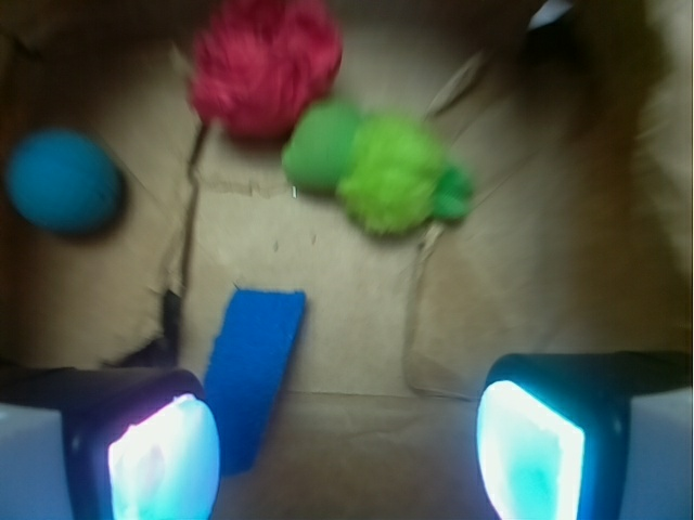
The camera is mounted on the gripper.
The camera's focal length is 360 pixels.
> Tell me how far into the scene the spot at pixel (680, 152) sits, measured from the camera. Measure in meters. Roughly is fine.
roughly 0.06 m
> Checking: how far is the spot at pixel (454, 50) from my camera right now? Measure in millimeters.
roughly 158 mm
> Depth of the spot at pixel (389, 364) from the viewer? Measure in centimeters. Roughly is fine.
roughly 16 cm
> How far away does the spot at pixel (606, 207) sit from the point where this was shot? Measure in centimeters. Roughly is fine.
roughly 14 cm
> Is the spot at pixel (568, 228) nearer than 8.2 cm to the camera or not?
no
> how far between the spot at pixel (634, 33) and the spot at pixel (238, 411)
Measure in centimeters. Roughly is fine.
roughly 17 cm
